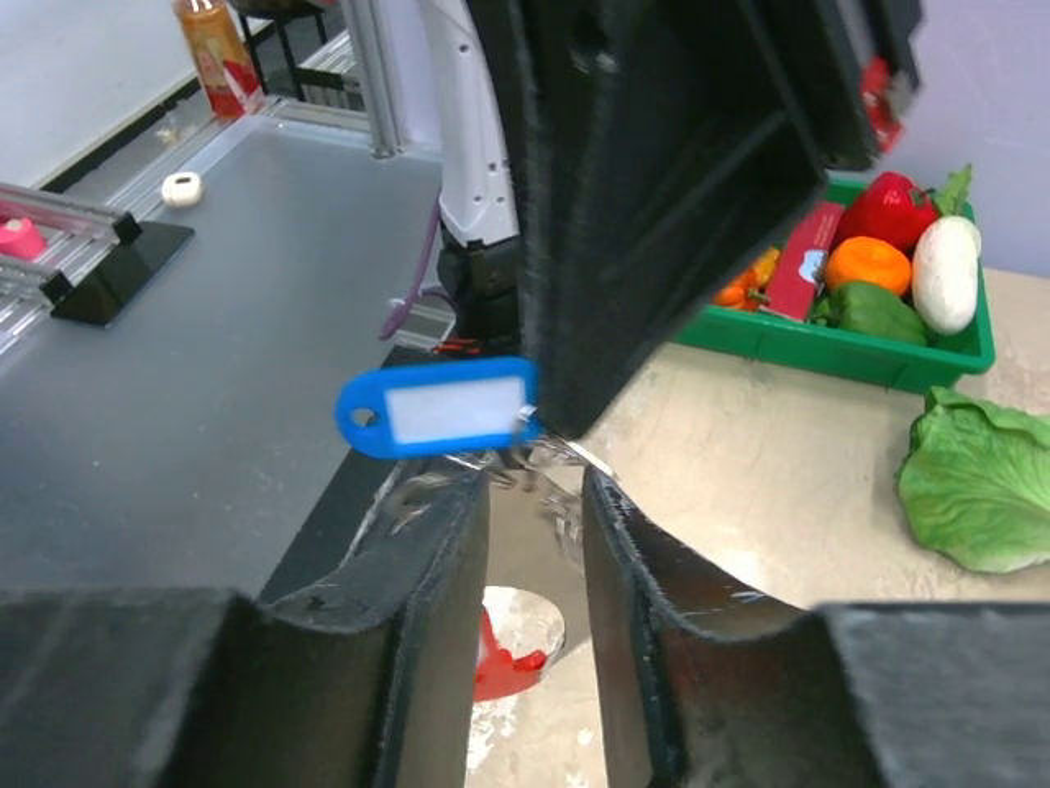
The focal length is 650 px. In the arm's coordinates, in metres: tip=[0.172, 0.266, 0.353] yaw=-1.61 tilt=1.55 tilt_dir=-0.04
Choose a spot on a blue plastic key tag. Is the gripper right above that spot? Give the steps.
Blue plastic key tag: pixel (450, 406)
Where the gripper would land: (544, 760)
Gap right in the picture ≈ -0.017 m
Gap up in the picture ≈ 0.007 m
Picture right, in the arm's axes = (cos(yaw), sin(yaw)) = (cos(-1.61), sin(-1.61)) = (-0.039, -0.999)
Picture up, in the arm's axes = (-sin(yaw), cos(yaw)) = (0.999, -0.039)
Move = gap right × picture right + gap up × picture up = -0.017 × (-0.039, -0.999) + 0.007 × (0.999, -0.039) = (0.008, 0.017) m
Target = tip + move = (0.172, 0.266) + (0.008, 0.017) = (0.180, 0.283) m
Distance to move = √(0.008² + 0.017²) = 0.019 m
Lined up (within 0.02 m)? 0.019 < 0.02, so yes
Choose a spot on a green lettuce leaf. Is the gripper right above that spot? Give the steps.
Green lettuce leaf: pixel (975, 471)
Where the gripper would land: (544, 760)
Gap right in the picture ≈ 0.312 m
Gap up in the picture ≈ 0.168 m
Picture right, in the arm's axes = (cos(yaw), sin(yaw)) = (cos(-1.61), sin(-1.61)) = (-0.039, -0.999)
Picture up, in the arm's axes = (-sin(yaw), cos(yaw)) = (0.999, -0.039)
Move = gap right × picture right + gap up × picture up = 0.312 × (-0.039, -0.999) + 0.168 × (0.999, -0.039) = (0.156, -0.318) m
Target = tip + move = (0.172, 0.266) + (0.156, -0.318) = (0.328, -0.052) m
Distance to move = √(0.156² + (-0.318)²) = 0.354 m
Lined up (within 0.02 m)? 0.354 ≥ 0.02, so no
